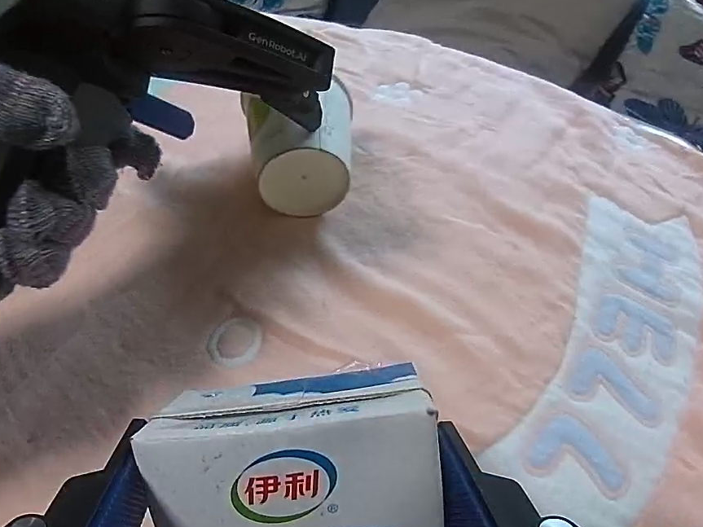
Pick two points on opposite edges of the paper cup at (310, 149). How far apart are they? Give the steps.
Real size ≈ 5.5 cm
Edges: (252, 159), (350, 143)
Size in pixels = √((350 − 252)² + (159 − 143)²) = 99 px
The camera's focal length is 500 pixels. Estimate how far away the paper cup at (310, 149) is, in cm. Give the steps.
Depth = focal length × real size ÷ size in pixels = 500 × 5.5 ÷ 99 = 27.8 cm
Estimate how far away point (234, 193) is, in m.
0.308
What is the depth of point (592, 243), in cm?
27.2
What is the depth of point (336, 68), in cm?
42.8
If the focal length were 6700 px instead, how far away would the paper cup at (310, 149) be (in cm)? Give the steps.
Depth = focal length × real size ÷ size in pixels = 6700 × 5.5 ÷ 99 = 372.2 cm
